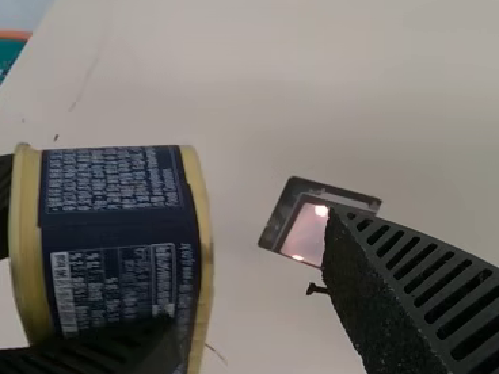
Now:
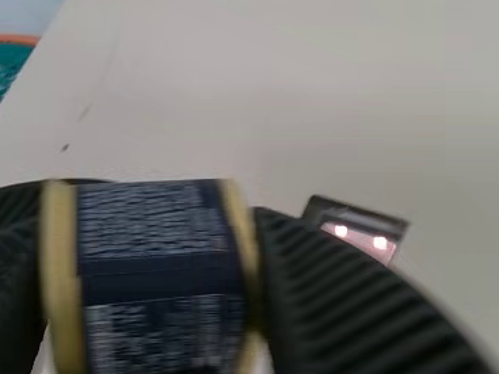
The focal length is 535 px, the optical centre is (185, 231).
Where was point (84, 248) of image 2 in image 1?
[48, 202]
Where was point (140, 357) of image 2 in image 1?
[98, 303]
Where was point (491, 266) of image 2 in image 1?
[459, 240]
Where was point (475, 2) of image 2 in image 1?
out of view
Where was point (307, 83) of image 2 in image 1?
[287, 70]
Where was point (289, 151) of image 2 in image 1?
[270, 135]
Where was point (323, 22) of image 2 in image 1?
[303, 11]
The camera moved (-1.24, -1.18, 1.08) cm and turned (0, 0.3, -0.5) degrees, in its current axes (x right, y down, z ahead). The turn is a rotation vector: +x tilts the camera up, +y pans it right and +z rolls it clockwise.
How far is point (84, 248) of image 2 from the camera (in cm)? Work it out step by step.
In image 1: (48, 202)
Lens distortion: small
With the camera's turn undone = (48, 202) rotated by (0, -0.3, 0.5) degrees = (45, 201)
Shift in y = 201 - 248 = -47 px
Pixels from centre = 201 - 231 = -30 px
Depth = (focal length * move down - pixels from centre * move ahead) / shift = (535 * (-1.18) - (-30) * 1.08) / (-47) = (-631.3 - (-32.4)) / (-47) = -598.9 / (-47) = 12.7 cm
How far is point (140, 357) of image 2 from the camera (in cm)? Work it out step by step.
In image 1: (98, 303)
Lens distortion: small
With the camera's turn undone = (98, 303) rotated by (0, -0.3, 0.5) degrees = (94, 302)
Shift in y = 302 - 357 = -55 px
Pixels from centre = 302 - 231 = 71 px
Depth = (focal length * move down - pixels from centre * move ahead) / shift = (535 * (-1.18) - 71 * 1.08) / (-55) = (-631.3 - 76.68) / (-55) = -707.98 / (-55) = 12.9 cm
